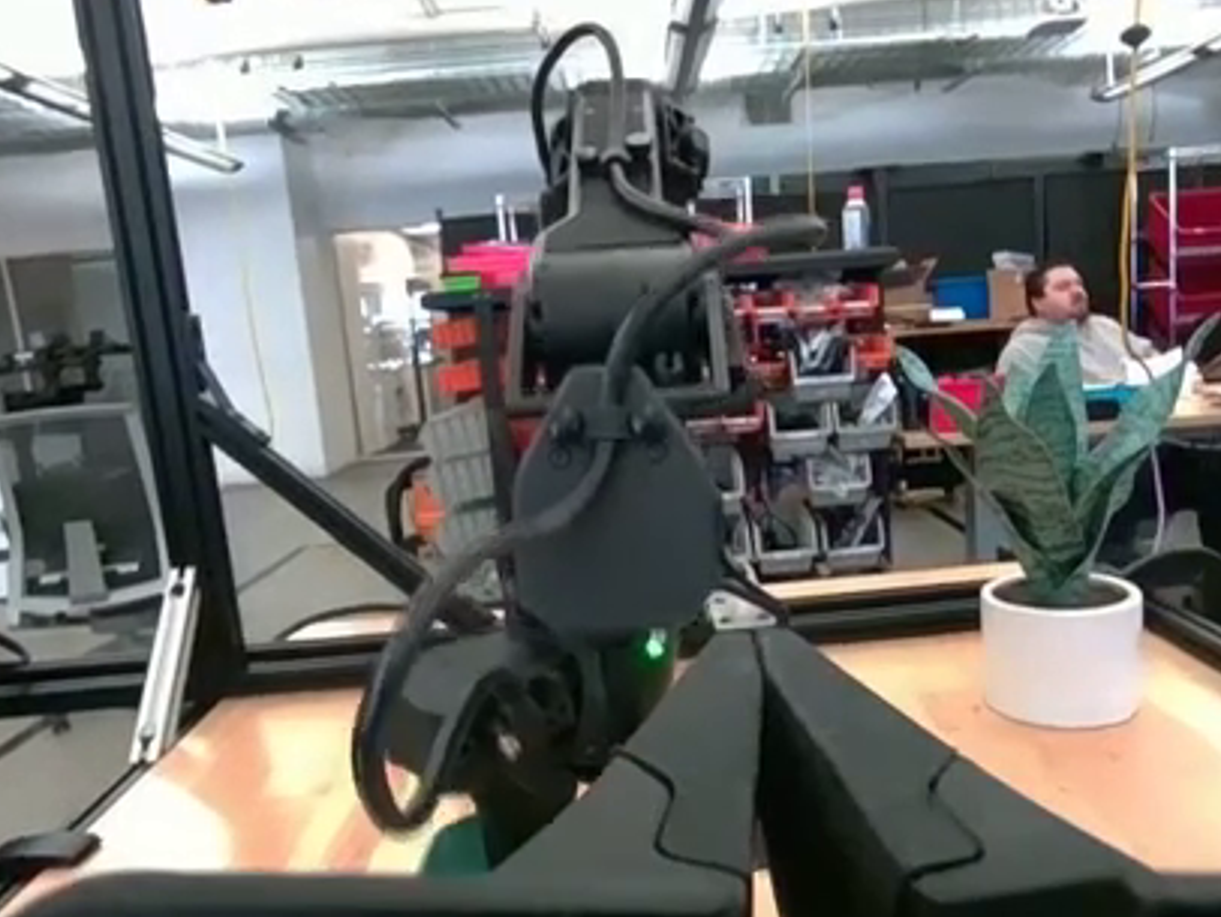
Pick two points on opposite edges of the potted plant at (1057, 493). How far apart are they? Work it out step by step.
Physical span ≈ 22.2 cm
Edge pixels: (1040, 359), (1088, 726)
Apparent span = √((1088 - 1040)² + (726 - 359)²) = 370 px
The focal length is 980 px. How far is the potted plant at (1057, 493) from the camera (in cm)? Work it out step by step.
Distance from the camera = focal length · physical span / apparent span = 980 · 22.2 / 370 = 58.8 cm
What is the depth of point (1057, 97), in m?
4.65
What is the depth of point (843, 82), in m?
4.63
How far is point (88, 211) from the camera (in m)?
4.66
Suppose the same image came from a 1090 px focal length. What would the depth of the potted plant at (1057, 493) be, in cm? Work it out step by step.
Distance from the camera = focal length · physical span / apparent span = 1090 · 22.2 / 370 = 65.4 cm
